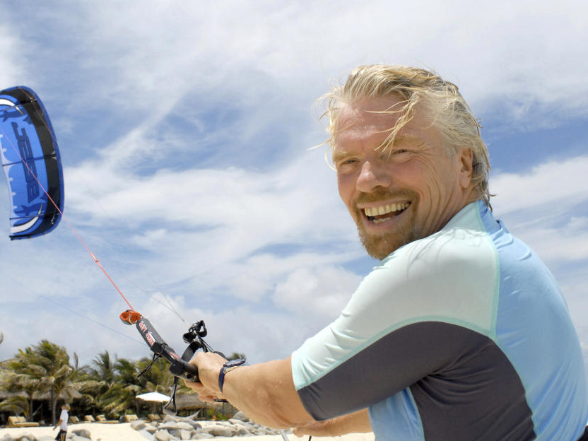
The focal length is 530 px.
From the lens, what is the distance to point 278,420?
1.60 m

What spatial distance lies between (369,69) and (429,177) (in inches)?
16.9

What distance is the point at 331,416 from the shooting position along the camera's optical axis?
1.48 meters

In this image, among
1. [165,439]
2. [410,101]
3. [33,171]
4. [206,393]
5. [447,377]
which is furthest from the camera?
[165,439]

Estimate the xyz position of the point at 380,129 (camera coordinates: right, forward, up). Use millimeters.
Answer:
(273, 1680, 287)

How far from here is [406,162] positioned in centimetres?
168

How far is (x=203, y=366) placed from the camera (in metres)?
2.08

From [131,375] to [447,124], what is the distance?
1774 inches

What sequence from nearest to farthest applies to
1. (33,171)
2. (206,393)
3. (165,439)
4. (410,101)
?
(410,101)
(206,393)
(33,171)
(165,439)

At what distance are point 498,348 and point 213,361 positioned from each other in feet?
3.74

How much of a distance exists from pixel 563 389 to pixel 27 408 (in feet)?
139

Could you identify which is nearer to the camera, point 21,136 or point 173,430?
point 21,136

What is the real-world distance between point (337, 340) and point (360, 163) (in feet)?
2.08

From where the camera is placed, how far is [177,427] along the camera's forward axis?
1925 centimetres

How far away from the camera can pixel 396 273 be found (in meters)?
1.35

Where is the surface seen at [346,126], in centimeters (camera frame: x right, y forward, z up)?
(18, 177, 31)

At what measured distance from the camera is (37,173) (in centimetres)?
1229

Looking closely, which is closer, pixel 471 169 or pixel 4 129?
pixel 471 169

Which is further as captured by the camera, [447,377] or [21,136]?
[21,136]

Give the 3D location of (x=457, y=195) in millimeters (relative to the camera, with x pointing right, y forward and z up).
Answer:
(537, 1749, 82)

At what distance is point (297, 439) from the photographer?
16.4 m

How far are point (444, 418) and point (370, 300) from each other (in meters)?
0.35

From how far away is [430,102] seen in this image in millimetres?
1691
